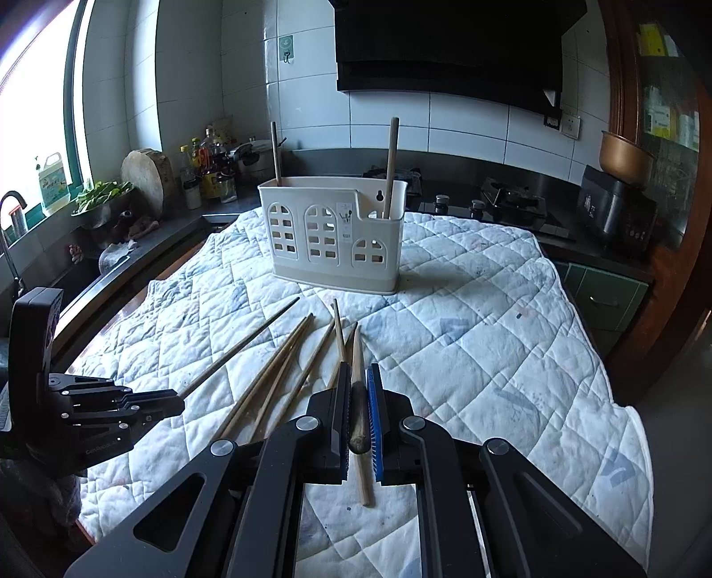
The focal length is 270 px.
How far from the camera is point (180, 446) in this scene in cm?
19.5

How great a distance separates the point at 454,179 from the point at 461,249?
69.8 cm

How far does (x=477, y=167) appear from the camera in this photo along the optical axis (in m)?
0.948

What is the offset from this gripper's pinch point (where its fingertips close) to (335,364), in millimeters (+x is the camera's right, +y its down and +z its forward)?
(-21, 28, 151)

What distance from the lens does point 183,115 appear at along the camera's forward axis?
0.795 metres

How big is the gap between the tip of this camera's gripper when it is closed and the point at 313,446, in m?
0.063

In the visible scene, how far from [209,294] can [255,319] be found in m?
0.114

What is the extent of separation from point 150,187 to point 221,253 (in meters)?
0.582

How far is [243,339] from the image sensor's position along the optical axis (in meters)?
0.309

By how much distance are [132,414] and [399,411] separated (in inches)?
7.38

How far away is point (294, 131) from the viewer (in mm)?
1054

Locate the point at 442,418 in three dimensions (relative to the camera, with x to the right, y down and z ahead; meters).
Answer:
(0.080, 0.106, 0.226)

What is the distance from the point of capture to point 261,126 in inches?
41.66

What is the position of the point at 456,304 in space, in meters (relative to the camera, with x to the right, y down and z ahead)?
(0.138, 0.002, 0.356)

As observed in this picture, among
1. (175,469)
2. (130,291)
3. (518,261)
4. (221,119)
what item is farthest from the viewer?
(221,119)

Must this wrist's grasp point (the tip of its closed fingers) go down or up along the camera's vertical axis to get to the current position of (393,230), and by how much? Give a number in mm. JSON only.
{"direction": "up", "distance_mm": 124}

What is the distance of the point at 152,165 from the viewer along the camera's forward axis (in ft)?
2.116

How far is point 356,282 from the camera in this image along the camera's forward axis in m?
0.378

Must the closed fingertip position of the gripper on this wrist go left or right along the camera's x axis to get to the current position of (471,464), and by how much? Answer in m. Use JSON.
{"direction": "right", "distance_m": 0.030}

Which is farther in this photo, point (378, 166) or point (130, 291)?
point (378, 166)

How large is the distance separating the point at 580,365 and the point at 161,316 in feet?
1.947

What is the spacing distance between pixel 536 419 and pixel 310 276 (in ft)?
1.124

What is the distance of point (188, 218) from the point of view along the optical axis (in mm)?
788

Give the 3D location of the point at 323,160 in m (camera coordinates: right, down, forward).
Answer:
(-0.140, -0.627, 1.091)

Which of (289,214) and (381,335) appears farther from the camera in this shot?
(289,214)

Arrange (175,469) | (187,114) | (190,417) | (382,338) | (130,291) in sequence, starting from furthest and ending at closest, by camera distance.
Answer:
(187,114), (130,291), (382,338), (190,417), (175,469)

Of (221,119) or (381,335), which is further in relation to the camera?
(221,119)
